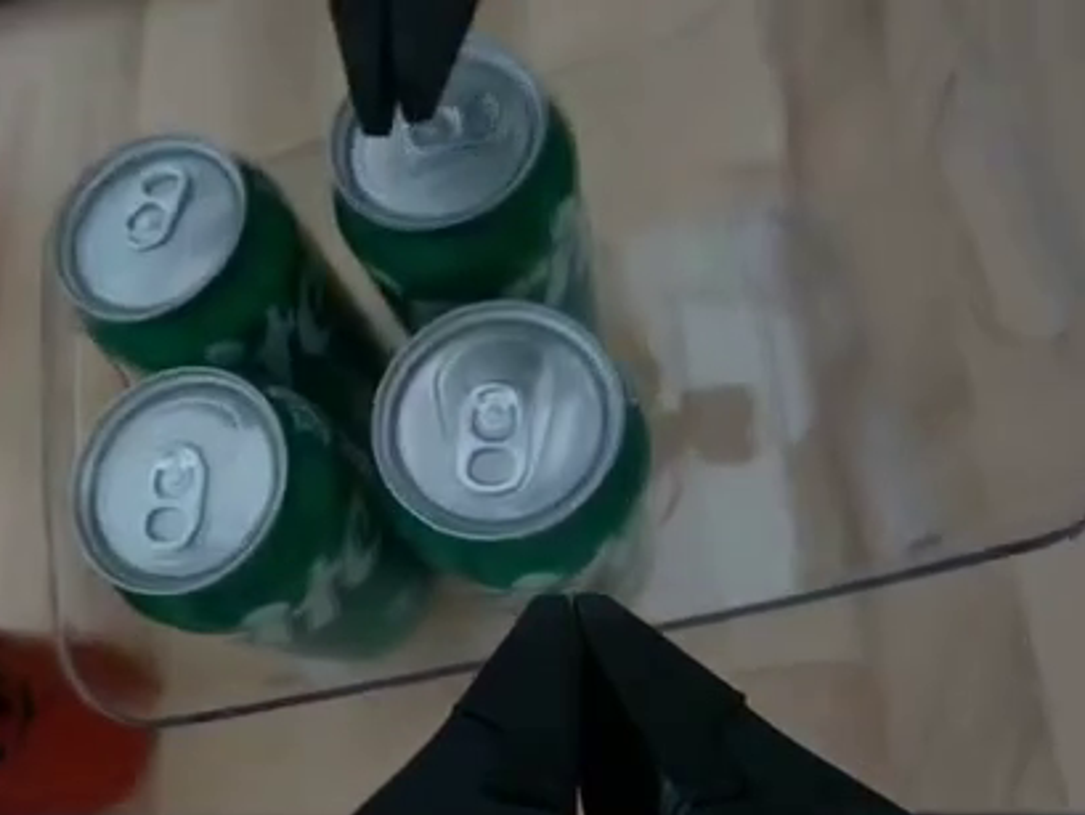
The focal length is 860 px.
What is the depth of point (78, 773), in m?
0.268
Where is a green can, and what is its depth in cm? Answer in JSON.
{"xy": [460, 216], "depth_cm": 19.5}
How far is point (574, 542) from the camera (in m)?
0.180
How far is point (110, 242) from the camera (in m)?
0.218
